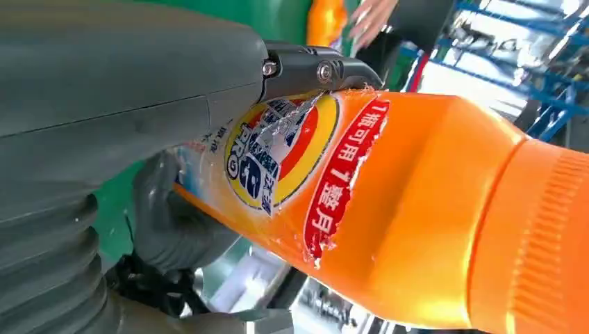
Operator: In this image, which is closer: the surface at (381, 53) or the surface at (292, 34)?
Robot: surface at (292, 34)
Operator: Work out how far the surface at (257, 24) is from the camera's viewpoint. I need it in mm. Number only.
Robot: 453
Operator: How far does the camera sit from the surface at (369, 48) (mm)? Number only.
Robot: 943
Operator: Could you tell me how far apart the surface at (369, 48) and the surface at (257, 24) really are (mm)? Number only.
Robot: 591
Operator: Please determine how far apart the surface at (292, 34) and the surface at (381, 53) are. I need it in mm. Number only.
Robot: 483
